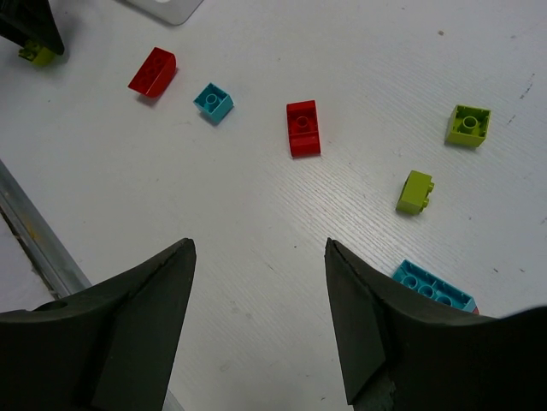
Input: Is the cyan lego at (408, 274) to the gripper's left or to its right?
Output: That's right.
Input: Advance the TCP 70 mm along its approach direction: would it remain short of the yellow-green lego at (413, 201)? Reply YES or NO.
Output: YES
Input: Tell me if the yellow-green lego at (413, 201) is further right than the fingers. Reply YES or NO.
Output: YES
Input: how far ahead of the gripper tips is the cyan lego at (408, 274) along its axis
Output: The cyan lego at (408, 274): 68 mm.
